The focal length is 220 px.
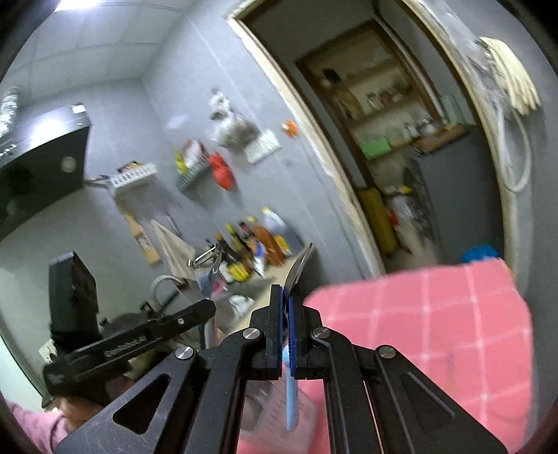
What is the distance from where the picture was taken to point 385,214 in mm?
1622

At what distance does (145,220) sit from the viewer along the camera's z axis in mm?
919

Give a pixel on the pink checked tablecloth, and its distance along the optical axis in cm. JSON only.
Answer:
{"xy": [436, 328], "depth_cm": 27.5}

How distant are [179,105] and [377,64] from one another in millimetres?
1735

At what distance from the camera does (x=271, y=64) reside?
693 millimetres

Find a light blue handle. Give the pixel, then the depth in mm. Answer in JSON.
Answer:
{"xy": [292, 395], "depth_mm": 114}

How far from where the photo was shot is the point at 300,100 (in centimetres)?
75.7

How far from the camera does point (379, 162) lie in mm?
1841

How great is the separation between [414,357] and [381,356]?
312 millimetres

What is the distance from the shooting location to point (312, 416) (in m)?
0.246

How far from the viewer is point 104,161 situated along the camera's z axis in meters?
0.776

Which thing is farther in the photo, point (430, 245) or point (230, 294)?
point (430, 245)

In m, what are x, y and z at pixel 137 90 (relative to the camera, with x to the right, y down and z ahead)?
(-0.976, -0.994, 0.967)

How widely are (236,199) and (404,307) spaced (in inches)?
37.17

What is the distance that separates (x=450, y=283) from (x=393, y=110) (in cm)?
191.2

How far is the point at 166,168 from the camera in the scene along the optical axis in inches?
42.55

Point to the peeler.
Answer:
[209, 258]

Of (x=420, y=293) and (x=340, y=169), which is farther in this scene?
(x=340, y=169)

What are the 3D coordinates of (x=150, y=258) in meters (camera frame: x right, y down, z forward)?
(-0.621, 0.110, 0.889)

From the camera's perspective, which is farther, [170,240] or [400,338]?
[170,240]

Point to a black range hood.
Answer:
(42, 157)
